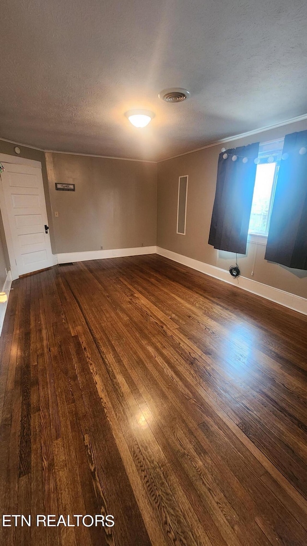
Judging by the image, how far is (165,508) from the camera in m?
1.09

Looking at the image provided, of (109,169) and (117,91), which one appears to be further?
(109,169)

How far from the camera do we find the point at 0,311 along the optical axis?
8.95 ft

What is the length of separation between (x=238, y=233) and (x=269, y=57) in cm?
239

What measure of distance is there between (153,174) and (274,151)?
11.7ft

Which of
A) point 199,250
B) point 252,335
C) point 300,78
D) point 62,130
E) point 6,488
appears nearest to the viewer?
point 6,488

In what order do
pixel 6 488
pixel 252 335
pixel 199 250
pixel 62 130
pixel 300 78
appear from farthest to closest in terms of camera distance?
pixel 199 250, pixel 62 130, pixel 252 335, pixel 300 78, pixel 6 488

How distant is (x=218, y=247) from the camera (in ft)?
13.7

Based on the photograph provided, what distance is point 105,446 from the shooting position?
4.48ft

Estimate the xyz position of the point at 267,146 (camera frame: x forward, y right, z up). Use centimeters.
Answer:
(323, 169, 186)

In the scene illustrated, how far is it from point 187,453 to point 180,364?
2.57 ft

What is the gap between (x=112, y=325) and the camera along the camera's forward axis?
2715 mm

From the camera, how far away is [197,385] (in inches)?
72.2

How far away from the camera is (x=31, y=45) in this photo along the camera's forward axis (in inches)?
61.8

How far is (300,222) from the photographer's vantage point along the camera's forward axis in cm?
288

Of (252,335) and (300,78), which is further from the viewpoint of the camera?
(252,335)

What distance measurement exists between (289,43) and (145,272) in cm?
387

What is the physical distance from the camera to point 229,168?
12.4 ft

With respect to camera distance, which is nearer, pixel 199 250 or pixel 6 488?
pixel 6 488

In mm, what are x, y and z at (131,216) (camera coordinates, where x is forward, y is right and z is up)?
(6102, -622, 1580)

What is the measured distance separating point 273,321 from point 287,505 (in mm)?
2029

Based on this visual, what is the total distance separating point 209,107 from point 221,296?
2605mm

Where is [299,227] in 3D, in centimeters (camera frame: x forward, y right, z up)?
(290, 193, 60)
